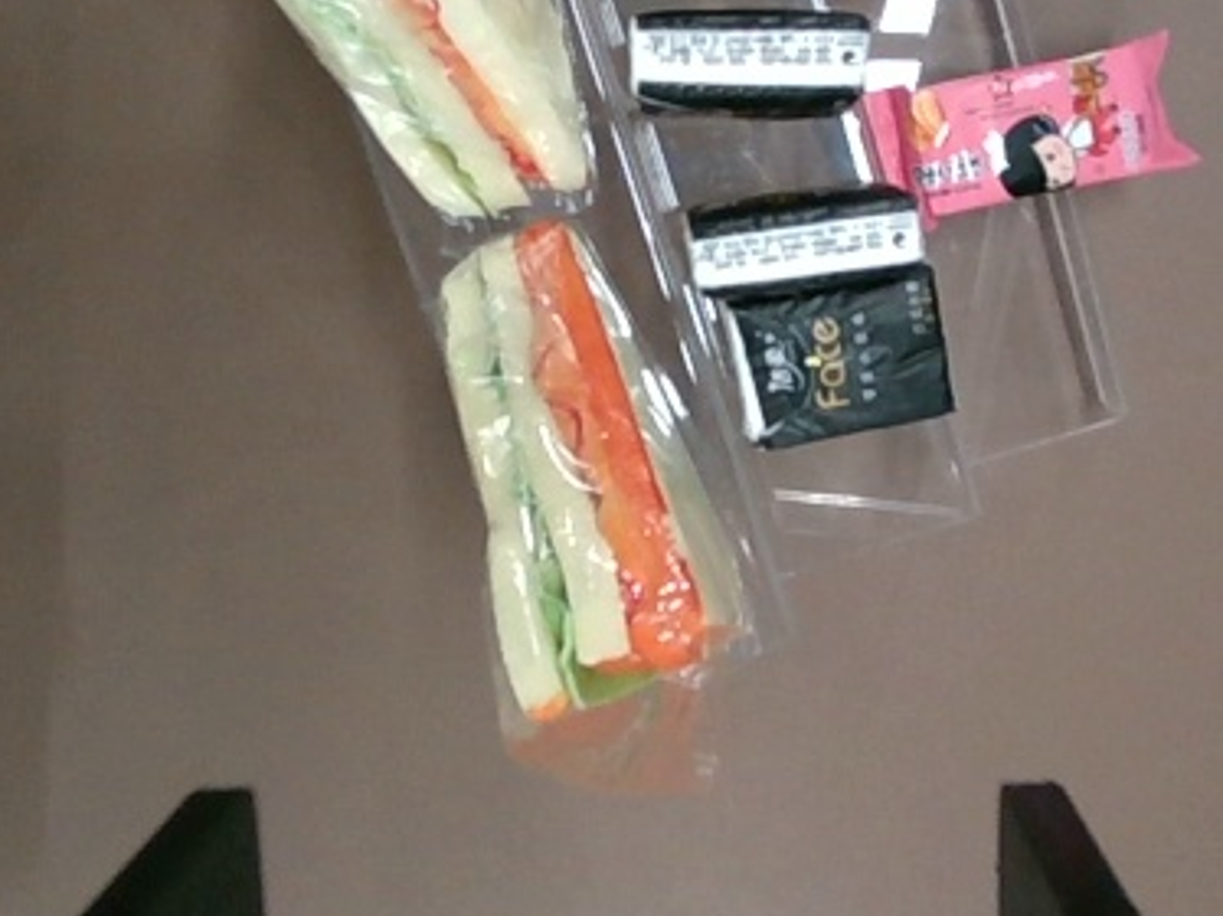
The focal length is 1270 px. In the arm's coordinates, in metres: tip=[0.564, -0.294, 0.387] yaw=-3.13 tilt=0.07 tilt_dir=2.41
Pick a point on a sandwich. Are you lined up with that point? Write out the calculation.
Sandwich: pixel (593, 498)
Spot straight below the gripper: (650, 450)
Error right in the picture ≈ -0.015 m
Error up in the picture ≈ -0.011 m
Picture right, in the arm's axes = (cos(yaw), sin(yaw)) = (cos(-3.13), sin(-3.13)) = (-1.000, -0.012)
Picture up, in the arm's axes = (-sin(yaw), cos(yaw)) = (0.012, -1.000)
Move = error right * picture right + error up * picture up = -0.015 * (-1.000, -0.012) + (-0.011) * (0.012, -1.000) = (0.015, 0.011) m
Goal = tip + move = (0.564, -0.294) + (0.015, 0.011) = (0.579, -0.283) m
Length of the move = sqrt(0.015^2 + 0.011^2) = 0.019 m
Lined up (within 0.02 m)? 0.019 < 0.02, so yes
